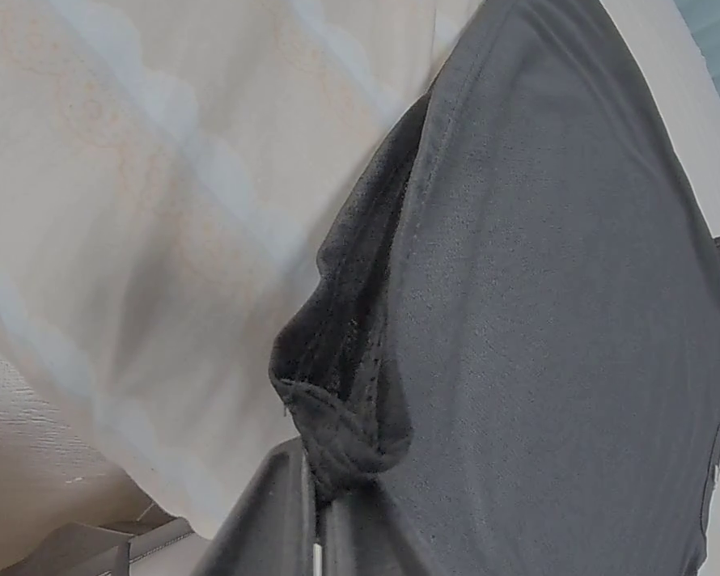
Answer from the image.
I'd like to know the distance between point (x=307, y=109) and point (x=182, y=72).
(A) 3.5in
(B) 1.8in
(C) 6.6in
B
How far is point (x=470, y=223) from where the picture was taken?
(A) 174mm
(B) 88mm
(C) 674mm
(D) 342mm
A
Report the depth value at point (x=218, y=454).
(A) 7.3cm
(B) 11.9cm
B
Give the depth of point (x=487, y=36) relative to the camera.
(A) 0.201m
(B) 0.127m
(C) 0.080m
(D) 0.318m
A
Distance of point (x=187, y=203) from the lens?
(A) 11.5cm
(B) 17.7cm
A
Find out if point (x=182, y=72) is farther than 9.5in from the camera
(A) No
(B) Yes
A
